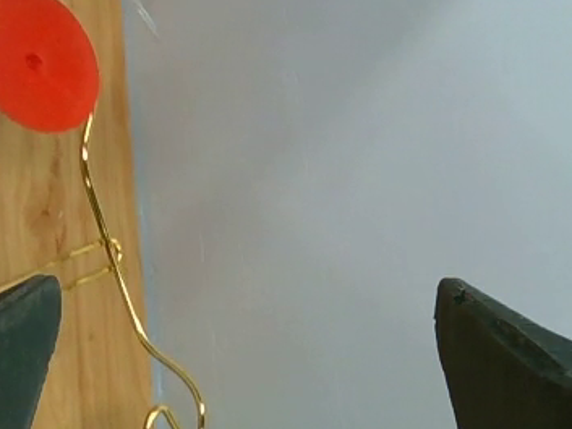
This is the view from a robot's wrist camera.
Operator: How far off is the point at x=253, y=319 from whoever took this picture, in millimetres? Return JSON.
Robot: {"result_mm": 726}
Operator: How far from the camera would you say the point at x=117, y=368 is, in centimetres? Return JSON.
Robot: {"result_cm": 71.5}
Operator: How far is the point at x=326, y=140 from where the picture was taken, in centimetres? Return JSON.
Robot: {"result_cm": 70.8}
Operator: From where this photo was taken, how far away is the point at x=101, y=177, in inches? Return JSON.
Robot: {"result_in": 29.6}
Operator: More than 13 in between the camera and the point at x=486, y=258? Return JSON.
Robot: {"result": true}
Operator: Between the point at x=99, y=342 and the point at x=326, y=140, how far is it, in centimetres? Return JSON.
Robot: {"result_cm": 33.9}
